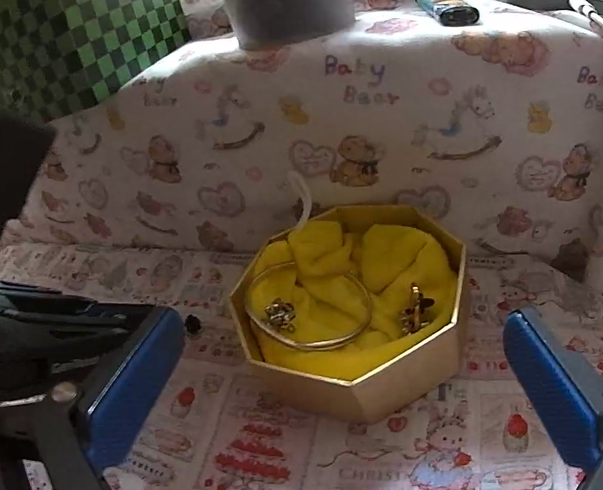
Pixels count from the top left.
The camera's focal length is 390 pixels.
Tell me the distance from the camera to the point at (120, 265).

31.3 centimeters

How far is it from the point at (512, 474) over to the point at (518, 480)?

0.5 centimeters

Checking: how far is the point at (353, 88) from my camera right now?

17.7 centimeters

